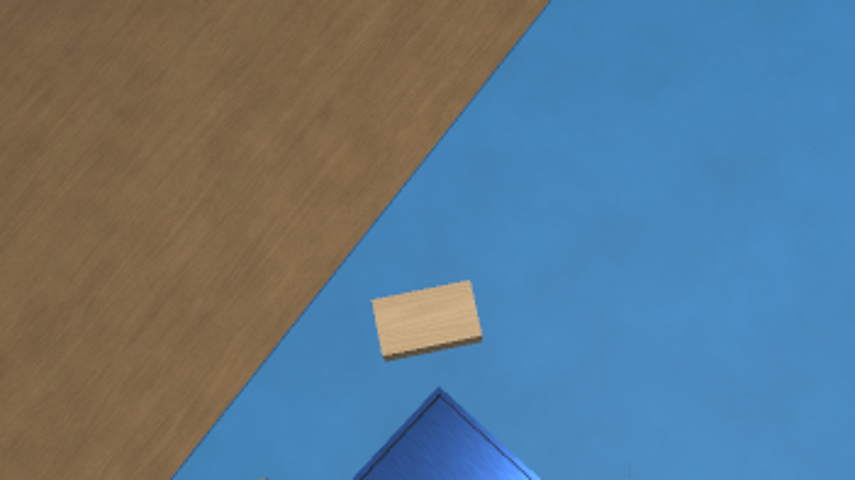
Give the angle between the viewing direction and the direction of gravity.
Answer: 18°
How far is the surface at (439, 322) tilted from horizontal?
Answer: 0°
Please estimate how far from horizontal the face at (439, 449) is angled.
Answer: 0°
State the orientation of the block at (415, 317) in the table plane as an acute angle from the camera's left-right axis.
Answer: 11°
